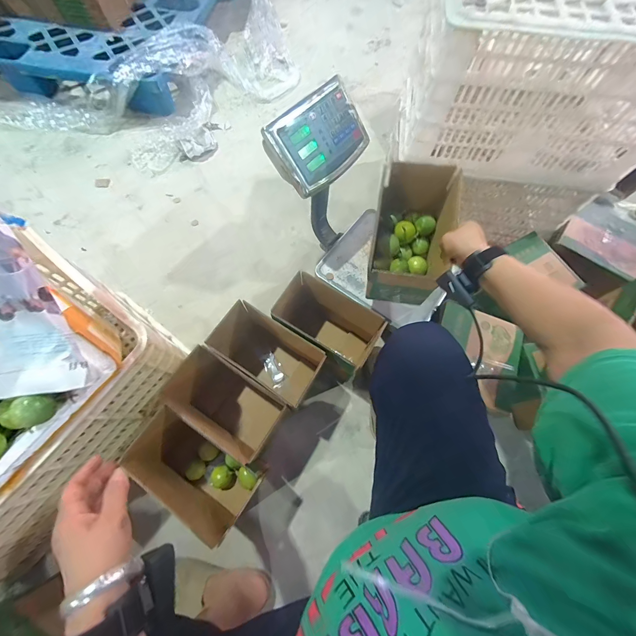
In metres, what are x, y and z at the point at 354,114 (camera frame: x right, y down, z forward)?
(0.082, -0.458, 0.642)

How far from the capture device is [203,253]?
915 millimetres

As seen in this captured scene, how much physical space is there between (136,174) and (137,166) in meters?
0.032

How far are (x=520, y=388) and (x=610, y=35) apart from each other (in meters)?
0.634

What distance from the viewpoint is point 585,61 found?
18.58 inches

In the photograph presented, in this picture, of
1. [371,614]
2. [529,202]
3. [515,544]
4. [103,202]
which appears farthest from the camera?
[103,202]

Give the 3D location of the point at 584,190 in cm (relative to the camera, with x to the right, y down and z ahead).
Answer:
(66.0, -31.5, 70.7)

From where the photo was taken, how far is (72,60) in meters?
0.997

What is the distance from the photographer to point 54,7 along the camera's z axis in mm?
1017

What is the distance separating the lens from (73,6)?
1.000m

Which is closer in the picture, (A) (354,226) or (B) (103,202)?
(A) (354,226)

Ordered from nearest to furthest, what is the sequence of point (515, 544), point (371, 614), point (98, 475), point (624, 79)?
point (515, 544) < point (371, 614) < point (98, 475) < point (624, 79)

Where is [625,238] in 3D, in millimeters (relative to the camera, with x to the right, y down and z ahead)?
(854, -222, 793)

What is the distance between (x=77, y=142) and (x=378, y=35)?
131.5cm

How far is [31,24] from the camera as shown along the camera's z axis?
3.428 ft

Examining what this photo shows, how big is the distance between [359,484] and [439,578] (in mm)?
509

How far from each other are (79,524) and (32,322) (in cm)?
25.8

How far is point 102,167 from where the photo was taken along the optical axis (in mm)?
1009

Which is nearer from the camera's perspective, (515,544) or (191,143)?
(515,544)

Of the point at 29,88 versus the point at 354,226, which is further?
the point at 29,88

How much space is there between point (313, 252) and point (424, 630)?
838 millimetres

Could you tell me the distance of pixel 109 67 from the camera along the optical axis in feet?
3.195

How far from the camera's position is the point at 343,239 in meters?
0.822
